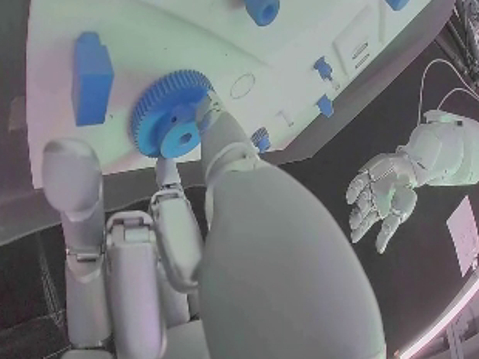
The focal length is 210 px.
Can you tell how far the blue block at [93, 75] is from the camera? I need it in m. 0.055 metres
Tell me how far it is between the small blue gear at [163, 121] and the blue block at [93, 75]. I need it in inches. 2.5 inches
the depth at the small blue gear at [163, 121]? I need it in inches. 4.7 inches
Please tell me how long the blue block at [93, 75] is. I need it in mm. 29 millimetres
